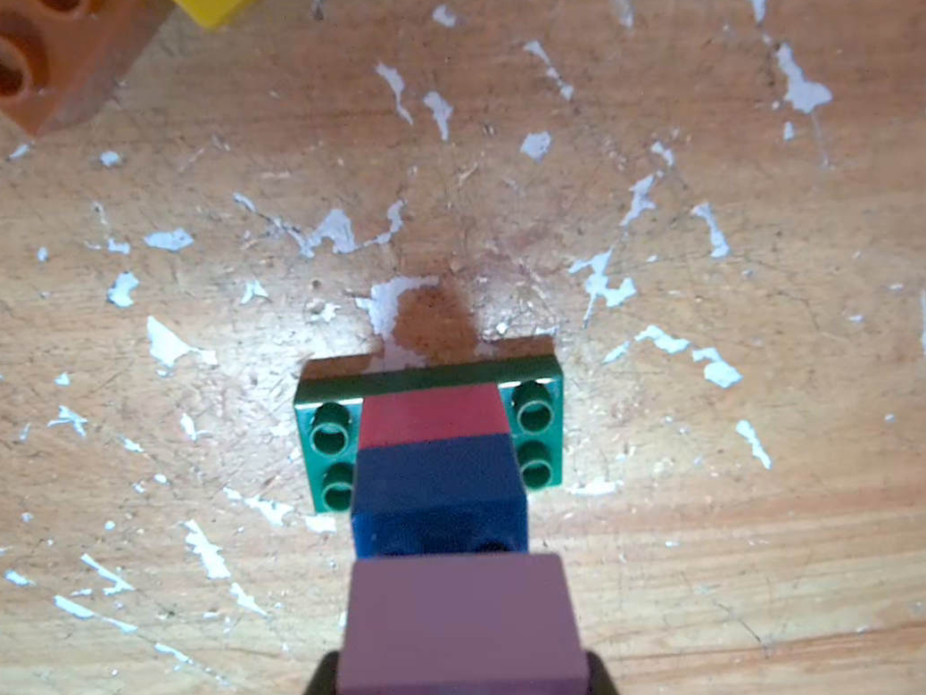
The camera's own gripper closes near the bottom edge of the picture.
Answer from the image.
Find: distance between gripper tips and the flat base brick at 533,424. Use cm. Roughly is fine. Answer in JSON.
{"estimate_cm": 6}
